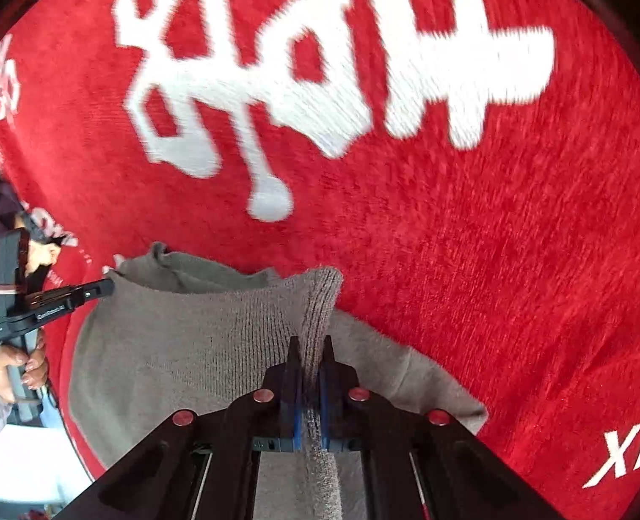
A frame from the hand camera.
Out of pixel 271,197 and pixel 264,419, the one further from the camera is pixel 271,197.
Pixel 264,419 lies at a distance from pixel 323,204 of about 10.4 centimetres.
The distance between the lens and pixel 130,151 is 13.6 centimetres.
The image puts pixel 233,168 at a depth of 13.1 centimetres.
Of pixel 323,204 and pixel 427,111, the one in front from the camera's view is pixel 427,111.
